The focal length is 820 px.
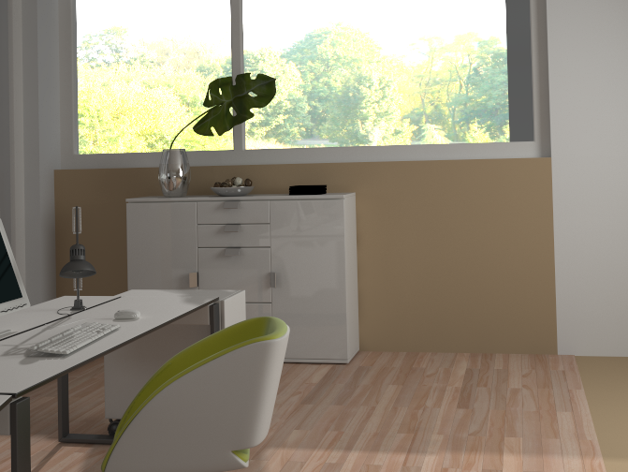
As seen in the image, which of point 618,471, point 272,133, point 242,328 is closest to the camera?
point 242,328

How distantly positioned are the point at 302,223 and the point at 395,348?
3.63 ft

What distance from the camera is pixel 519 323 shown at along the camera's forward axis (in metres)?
5.53

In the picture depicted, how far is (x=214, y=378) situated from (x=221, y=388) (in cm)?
3

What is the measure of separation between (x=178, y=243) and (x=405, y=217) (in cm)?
155

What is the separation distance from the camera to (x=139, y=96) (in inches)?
242

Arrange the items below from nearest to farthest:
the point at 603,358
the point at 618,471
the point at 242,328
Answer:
the point at 242,328, the point at 618,471, the point at 603,358

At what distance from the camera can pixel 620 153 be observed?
5248 mm

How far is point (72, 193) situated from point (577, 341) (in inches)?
147

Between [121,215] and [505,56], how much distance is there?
2996 millimetres

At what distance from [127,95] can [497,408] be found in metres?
3.53

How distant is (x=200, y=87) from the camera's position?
603 cm

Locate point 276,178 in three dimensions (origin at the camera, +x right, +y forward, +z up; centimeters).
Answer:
(-26, 583, 41)

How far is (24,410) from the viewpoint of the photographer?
251 cm

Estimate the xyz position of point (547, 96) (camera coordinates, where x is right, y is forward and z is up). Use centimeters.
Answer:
(158, 541, 93)

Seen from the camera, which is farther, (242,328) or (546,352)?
(546,352)

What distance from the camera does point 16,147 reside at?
6.00 meters

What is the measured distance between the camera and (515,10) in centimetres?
543

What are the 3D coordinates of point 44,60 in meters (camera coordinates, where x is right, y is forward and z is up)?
(-1.98, 6.08, 1.29)

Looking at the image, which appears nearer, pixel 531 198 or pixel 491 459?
pixel 491 459

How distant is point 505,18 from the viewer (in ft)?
17.9

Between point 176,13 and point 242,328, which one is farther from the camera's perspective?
point 176,13

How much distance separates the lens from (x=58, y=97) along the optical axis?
20.6ft
